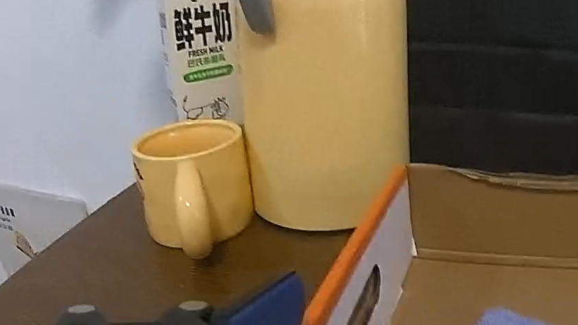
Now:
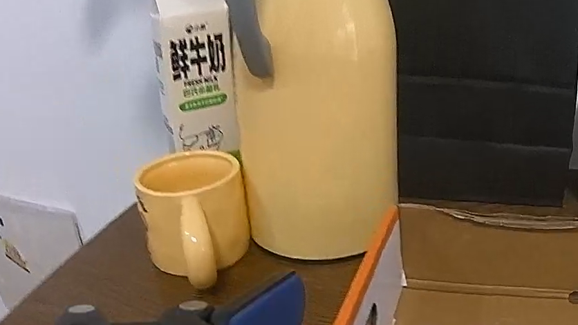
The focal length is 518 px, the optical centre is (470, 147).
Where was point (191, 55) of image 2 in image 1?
[195, 24]
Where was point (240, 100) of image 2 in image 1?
[244, 67]
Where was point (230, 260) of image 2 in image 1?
[230, 231]
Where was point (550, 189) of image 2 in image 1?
[572, 159]
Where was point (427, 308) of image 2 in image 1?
[439, 279]
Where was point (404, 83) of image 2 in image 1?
[417, 50]
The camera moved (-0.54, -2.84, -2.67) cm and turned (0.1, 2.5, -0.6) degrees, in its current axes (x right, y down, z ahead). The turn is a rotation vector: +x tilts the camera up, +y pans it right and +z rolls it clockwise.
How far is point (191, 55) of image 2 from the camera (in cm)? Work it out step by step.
In image 1: (195, 24)
Lens distortion: too large to triangulate
Estimated depth ~ 44.0 cm
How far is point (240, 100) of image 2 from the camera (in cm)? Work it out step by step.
In image 1: (244, 67)
Lens distortion: too large to triangulate
Estimated depth ~ 38.0 cm
